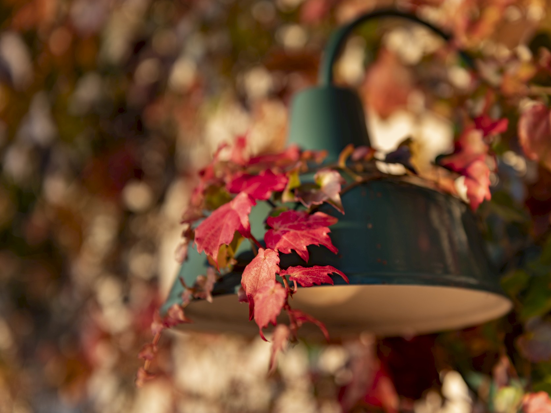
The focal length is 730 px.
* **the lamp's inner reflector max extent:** 34.4 centimetres
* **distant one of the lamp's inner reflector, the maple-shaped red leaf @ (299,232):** The lamp's inner reflector
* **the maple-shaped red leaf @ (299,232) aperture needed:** 5.5 centimetres
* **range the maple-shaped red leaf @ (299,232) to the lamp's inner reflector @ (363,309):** 19.7 centimetres
